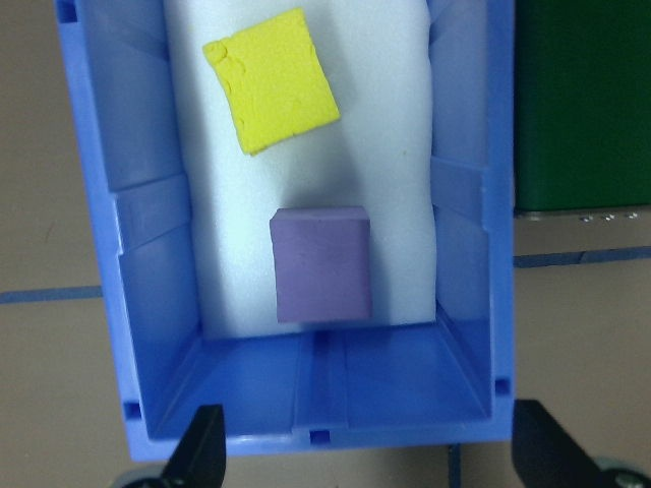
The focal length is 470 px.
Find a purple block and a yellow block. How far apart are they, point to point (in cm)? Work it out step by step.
Purple block: pixel (322, 263), depth ≈ 28.0 cm
Yellow block: pixel (270, 79), depth ≈ 28.3 cm
Offset in the image plane ≈ 11.5 cm
Depth offset = 28.3 − 28.0 = 0.3 cm
Distance = √(offset in the image plane² + depth offset²) = √(11.5² + 0.3²) = 11.5 cm
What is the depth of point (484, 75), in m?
0.226
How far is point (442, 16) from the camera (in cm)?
28.2
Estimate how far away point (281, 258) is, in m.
0.280
